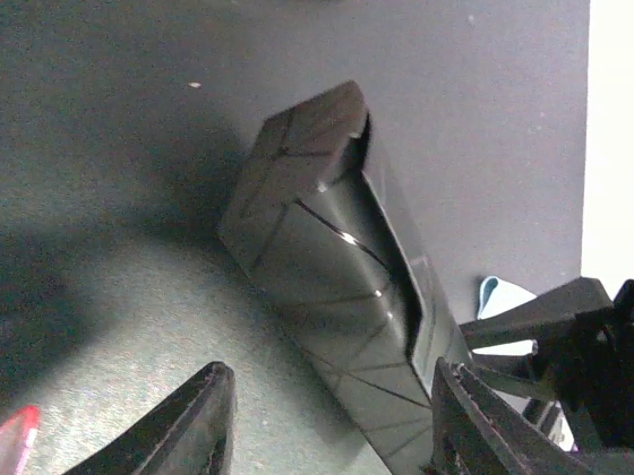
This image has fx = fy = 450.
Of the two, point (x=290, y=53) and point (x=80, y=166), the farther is point (x=290, y=53).
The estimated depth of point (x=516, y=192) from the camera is 337 millimeters.
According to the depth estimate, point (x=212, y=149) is 125 millimeters from the camera.
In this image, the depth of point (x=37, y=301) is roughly 95 millimeters.
